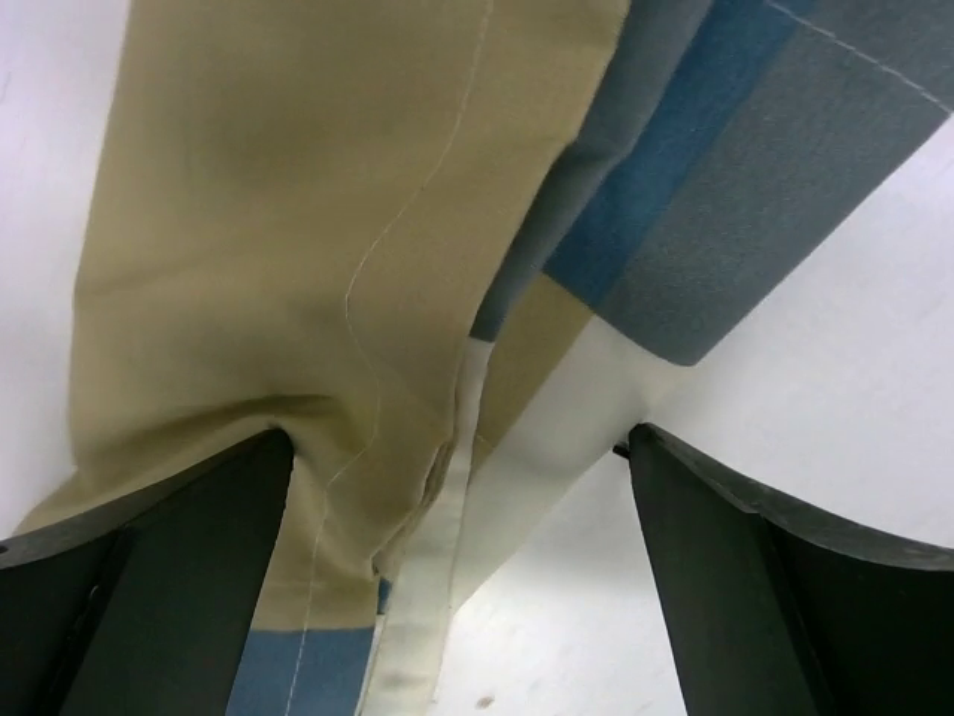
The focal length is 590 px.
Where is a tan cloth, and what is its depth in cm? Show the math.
Location: (322, 170)
Edges: (99, 176), (470, 324)
Span in the image = sqrt((470 - 99)**2 + (324 - 176)**2) = 399 px
True span ~ 9.4 cm
Distance = focal length * true span / span in the image = 590 * 9.4 / 399 = 13.9 cm
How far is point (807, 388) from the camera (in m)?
0.144
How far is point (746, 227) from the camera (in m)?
0.130
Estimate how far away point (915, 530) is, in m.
0.155
